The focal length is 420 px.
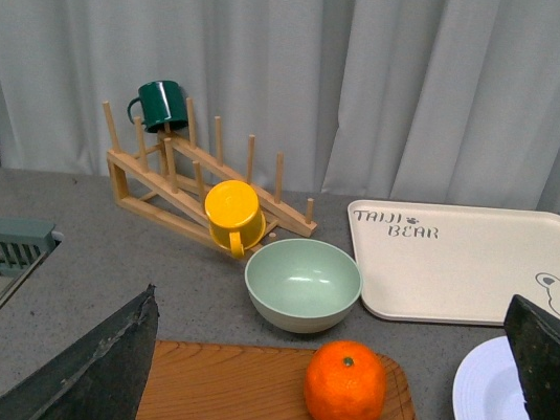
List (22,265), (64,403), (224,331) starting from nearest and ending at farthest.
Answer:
1. (64,403)
2. (224,331)
3. (22,265)

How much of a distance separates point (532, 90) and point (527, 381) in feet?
2.257

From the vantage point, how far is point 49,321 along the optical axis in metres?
0.480

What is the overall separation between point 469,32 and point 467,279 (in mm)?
350

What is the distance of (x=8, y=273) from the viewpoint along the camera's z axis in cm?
62.9

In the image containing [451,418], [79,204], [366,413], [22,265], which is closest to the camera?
[366,413]

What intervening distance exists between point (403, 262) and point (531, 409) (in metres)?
0.534

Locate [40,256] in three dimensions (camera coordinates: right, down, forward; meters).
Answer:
(-0.346, 0.067, 0.604)

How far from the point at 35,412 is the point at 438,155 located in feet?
2.361

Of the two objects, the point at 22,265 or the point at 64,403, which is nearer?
the point at 64,403

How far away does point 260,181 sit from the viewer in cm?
76.3

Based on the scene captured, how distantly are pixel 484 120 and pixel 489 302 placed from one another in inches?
12.07

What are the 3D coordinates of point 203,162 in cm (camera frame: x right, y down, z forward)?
(-12.5, -7.7, 69.3)

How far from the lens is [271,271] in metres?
0.522

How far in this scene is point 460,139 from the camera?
68.5 cm

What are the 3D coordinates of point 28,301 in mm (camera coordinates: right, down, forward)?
(-307, 111, 508)

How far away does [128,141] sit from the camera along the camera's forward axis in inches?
29.92

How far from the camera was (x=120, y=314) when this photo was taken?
86 mm

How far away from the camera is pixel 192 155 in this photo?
0.700 metres

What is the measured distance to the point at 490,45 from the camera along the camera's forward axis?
24.41 inches

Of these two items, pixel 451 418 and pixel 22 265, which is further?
pixel 22 265

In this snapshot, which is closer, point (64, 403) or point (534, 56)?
point (64, 403)

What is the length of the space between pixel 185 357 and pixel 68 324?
0.154 m
